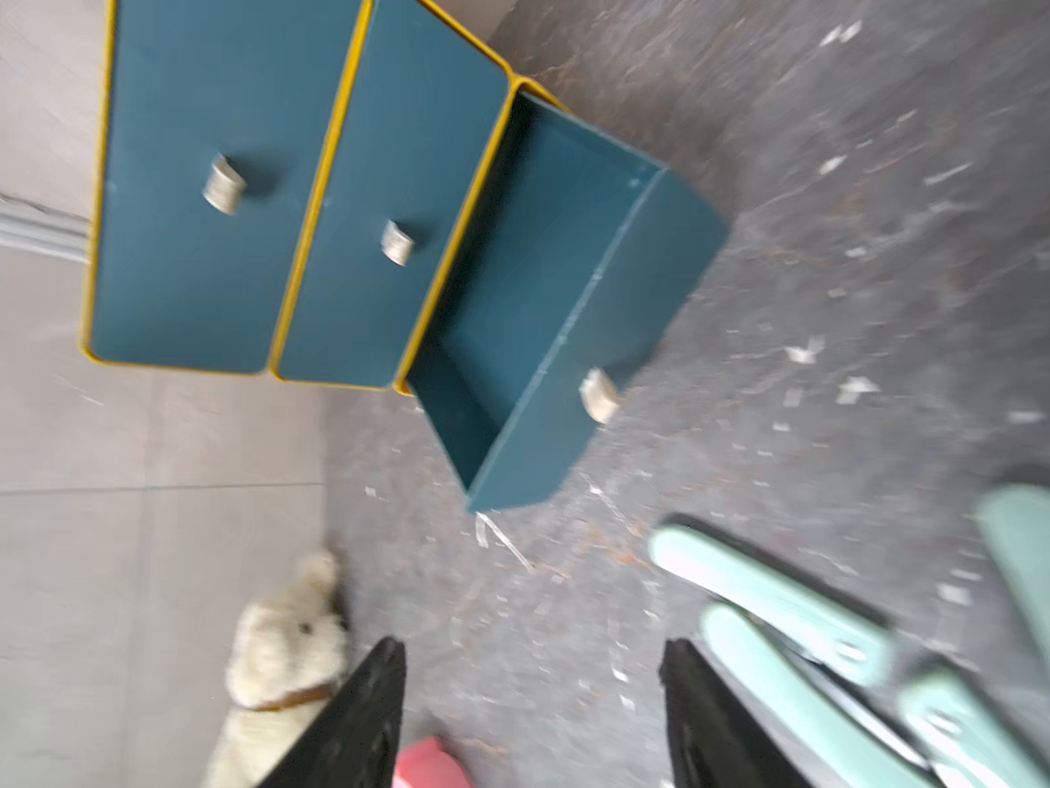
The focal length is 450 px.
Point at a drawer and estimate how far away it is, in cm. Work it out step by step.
Pixel: (431, 90)
Edges: (327, 183), (457, 220)
Apparent span = √((457 - 327)² + (220 - 183)²) = 135 px
Real span ≈ 6.6 cm
Distance from the camera = focal length × real span / apparent span = 450 × 6.6 / 135 = 22.0 cm
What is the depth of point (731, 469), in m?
0.213
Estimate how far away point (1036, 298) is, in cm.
14.7
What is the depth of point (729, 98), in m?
0.228
